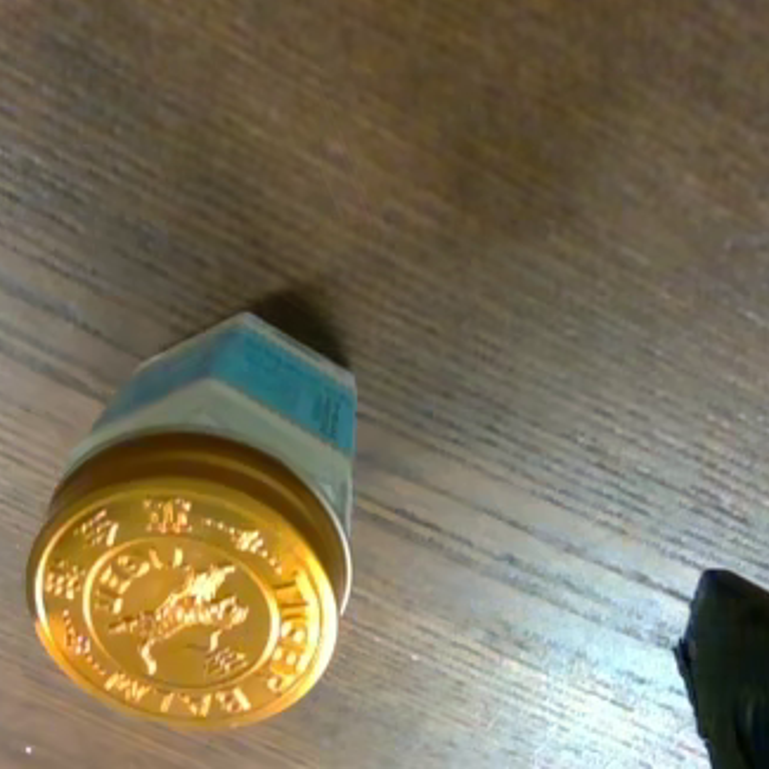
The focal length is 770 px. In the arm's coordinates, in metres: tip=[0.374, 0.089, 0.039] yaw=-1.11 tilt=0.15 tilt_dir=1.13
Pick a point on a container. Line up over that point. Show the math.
Container: at (190, 554)
Spot straight below the gripper: (313, 616)
Gap right in the image ≈ -0.013 m
Gap up in the image ≈ 0.011 m
Image right, in the arm's axes = (cos(yaw), sin(yaw)) = (cos(-1.11), sin(-1.11)) = (0.445, -0.896)
Image up, in the arm's axes = (-sin(yaw), cos(yaw)) = (0.896, 0.445)
Move = gap right × image right + gap up × image up = -0.013 × (0.445, -0.896) + 0.011 × (0.896, 0.445) = (0.004, 0.017) m
New position = tip + move = (0.374, 0.089) + (0.004, 0.017) = (0.378, 0.106) m
Distance to move = √(0.004² + 0.017²) = 0.017 m
Lined up already (within 0.02 m)? 0.017 < 0.02, so yes
